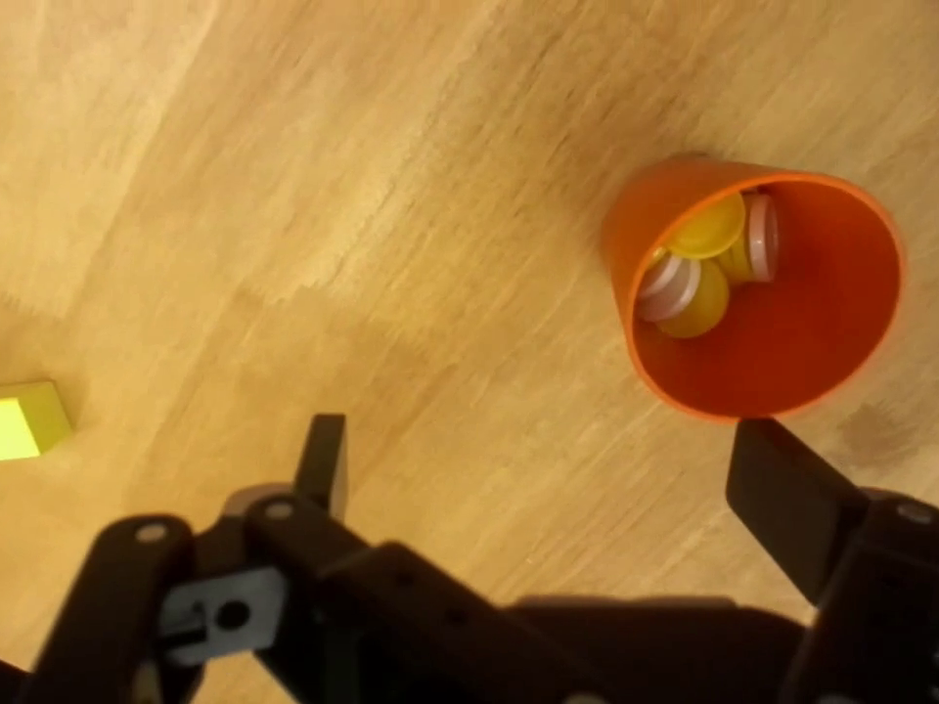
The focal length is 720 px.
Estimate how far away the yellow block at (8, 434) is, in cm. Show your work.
Actual span ≈ 3.2 cm
Endpoints: (1, 386), (12, 460)
Span in the image = sqrt((12 - 1)^2 + (460 - 386)^2) = 75 px
Depth = focal length * actual span / span in the image = 720 * 3.2 / 75 = 30.7 cm
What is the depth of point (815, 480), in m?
0.129
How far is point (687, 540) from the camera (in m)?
0.349
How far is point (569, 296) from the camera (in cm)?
29.6
